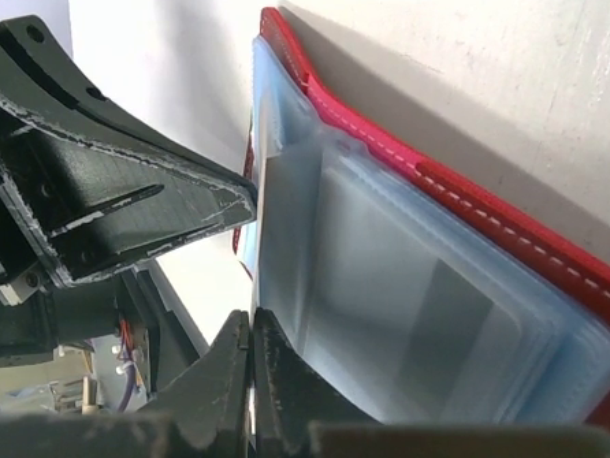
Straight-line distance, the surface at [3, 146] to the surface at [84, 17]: 38.4 cm.
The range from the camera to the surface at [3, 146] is 18.1 cm.
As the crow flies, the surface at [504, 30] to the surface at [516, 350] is 6.1 cm.
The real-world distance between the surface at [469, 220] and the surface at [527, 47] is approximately 3.4 cm.
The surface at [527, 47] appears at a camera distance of 10.5 cm.
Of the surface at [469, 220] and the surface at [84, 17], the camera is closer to the surface at [469, 220].
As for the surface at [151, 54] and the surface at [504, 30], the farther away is the surface at [151, 54].
